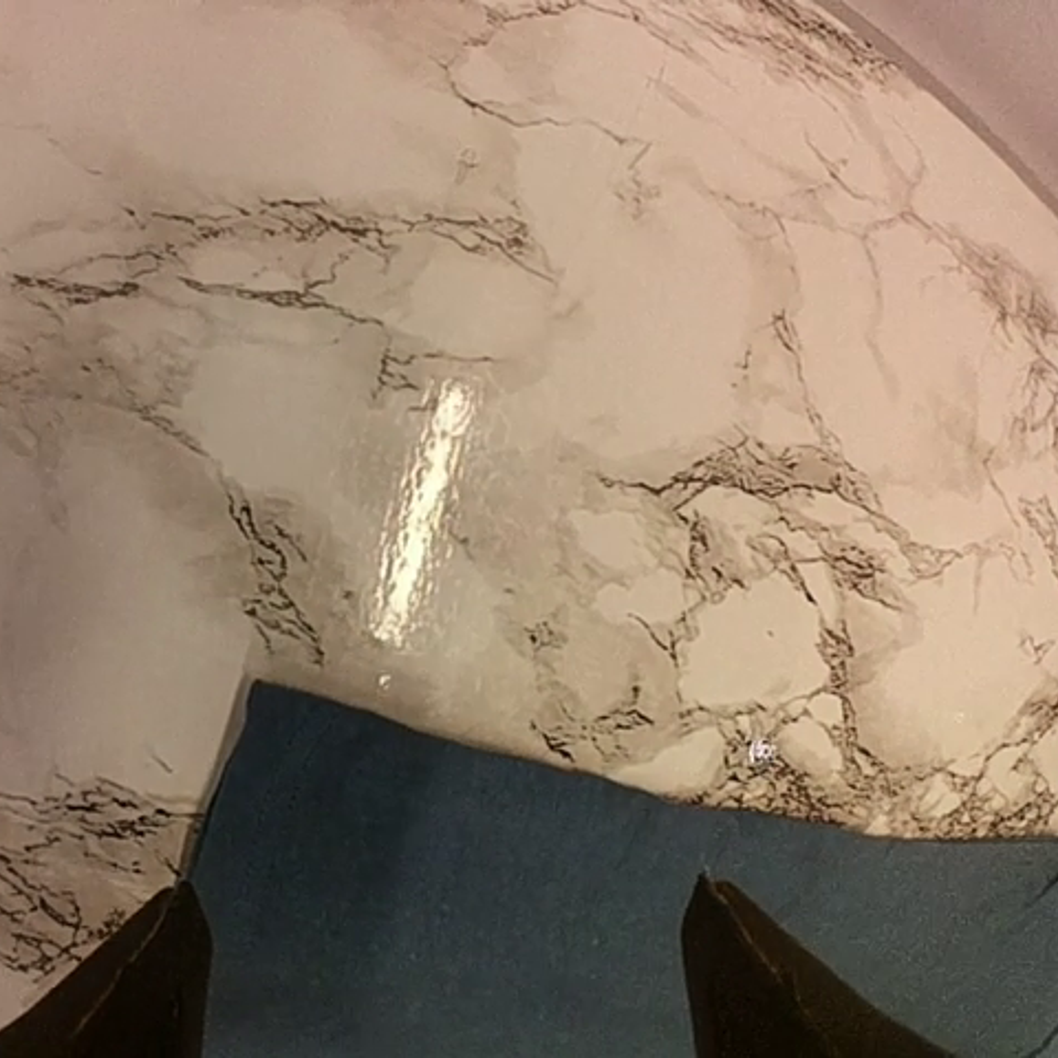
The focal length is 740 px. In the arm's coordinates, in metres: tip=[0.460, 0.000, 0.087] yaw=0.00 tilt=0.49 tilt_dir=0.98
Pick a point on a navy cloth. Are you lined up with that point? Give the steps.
Navy cloth: pixel (417, 893)
Going straight down, the gripper lands at: (351, 761)
Offset right in the image: about 0.014 m
Offset up in the image: about -0.038 m
Image right, in the arm's axes = (cos(yaw), sin(yaw)) = (cos(0.00), sin(0.00)) = (1.000, 0.000)
Image up, in the arm's axes = (-sin(yaw), cos(yaw)) = (0.000, 1.000)
Move = offset right * image right + offset up * image up = 0.014 * (1.000, 0.000) + (-0.038) * (0.000, 1.000) = (0.014, -0.038) m
Target = tip + move = (0.460, 0.000) + (0.014, -0.038) = (0.474, -0.038) m
Length of the move = sqrt(0.014^2 + (-0.038)^2) = 0.040 m
Lined up (within 0.02 m)? 0.040 >= 0.02, so no
